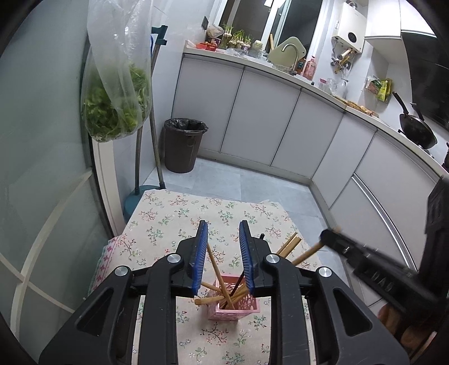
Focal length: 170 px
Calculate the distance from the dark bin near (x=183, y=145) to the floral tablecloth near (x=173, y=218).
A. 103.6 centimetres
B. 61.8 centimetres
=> B.
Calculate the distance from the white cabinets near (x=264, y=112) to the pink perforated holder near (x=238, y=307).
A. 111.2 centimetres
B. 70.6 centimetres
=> A.
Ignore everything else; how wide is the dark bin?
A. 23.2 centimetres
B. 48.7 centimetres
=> A.
